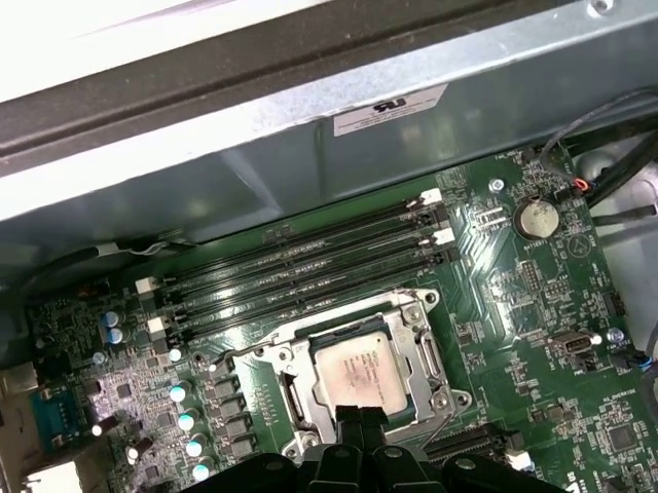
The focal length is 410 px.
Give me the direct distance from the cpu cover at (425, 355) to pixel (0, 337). 7.5 inches
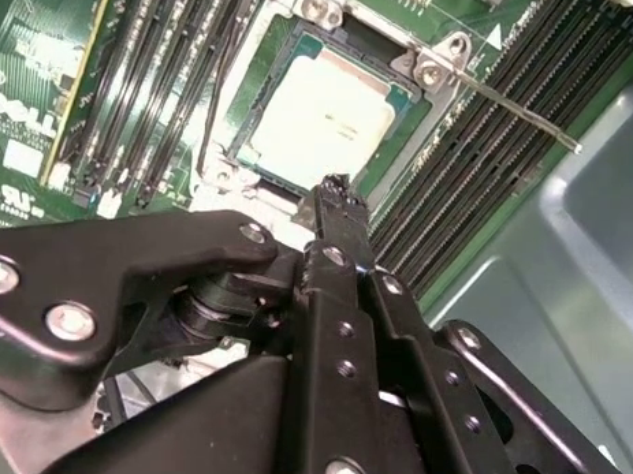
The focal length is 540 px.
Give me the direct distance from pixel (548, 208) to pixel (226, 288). 6.2 inches
